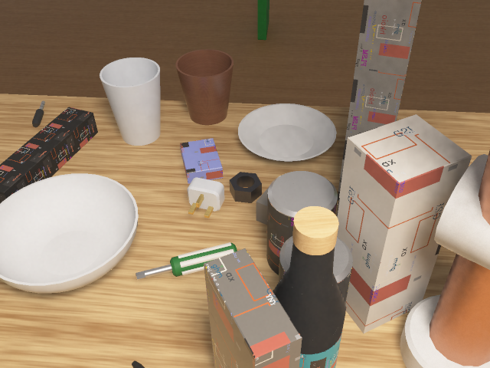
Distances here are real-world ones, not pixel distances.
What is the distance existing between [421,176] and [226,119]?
1.557 ft

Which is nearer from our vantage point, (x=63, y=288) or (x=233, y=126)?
(x=63, y=288)

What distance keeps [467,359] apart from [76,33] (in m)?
2.88

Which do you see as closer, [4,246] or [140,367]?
[140,367]

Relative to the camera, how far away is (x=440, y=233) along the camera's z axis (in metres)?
0.40

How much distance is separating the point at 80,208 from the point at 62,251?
0.06m

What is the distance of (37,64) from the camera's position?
265.3 centimetres

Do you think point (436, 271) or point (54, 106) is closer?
point (436, 271)

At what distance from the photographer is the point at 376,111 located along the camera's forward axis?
59.4cm

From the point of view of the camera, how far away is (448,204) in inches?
15.37

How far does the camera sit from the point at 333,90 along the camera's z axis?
2.42 metres

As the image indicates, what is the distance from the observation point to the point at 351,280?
1.754 ft

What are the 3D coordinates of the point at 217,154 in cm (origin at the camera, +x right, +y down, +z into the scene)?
(-3.9, -4.2, 74.7)

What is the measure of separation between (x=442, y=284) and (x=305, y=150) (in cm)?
28.0

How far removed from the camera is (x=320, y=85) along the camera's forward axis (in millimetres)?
2456

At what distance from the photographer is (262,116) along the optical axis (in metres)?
0.82

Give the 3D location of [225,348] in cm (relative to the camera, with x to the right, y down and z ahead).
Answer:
(-1.6, 13.2, 41.9)
